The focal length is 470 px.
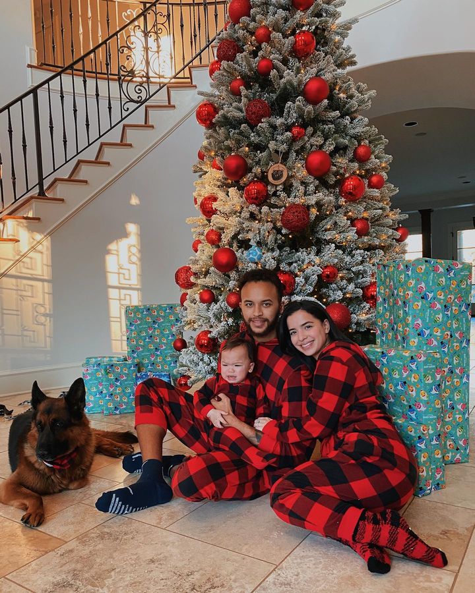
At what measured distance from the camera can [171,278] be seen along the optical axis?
4.40 meters

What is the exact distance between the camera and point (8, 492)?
5.89 ft

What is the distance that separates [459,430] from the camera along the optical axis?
6.92 feet

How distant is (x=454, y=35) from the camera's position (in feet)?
11.2

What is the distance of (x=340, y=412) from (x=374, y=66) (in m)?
3.10

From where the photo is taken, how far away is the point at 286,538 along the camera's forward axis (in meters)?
1.52

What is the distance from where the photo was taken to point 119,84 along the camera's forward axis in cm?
483

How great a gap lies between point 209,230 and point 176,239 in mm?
1752

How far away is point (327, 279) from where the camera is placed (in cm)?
242

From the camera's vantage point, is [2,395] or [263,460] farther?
[2,395]

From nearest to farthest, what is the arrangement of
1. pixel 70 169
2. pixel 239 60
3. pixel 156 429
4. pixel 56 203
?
pixel 156 429 → pixel 239 60 → pixel 56 203 → pixel 70 169

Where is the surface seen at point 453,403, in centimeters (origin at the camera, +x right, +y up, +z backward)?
(96, -48, -207)

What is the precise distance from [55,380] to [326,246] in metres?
2.85

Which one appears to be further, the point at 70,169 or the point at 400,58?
the point at 70,169

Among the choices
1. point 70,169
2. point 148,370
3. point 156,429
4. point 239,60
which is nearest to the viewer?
point 156,429

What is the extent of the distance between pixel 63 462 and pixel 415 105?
4198 mm

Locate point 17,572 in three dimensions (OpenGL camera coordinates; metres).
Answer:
(-0.65, -0.82, -1.38)

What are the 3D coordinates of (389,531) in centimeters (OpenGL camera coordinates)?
(42, -65, -129)

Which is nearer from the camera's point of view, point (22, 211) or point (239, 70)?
point (239, 70)

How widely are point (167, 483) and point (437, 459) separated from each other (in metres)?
1.13

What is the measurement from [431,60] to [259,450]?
130 inches

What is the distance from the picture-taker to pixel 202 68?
14.6 feet

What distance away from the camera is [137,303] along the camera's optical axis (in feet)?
14.4
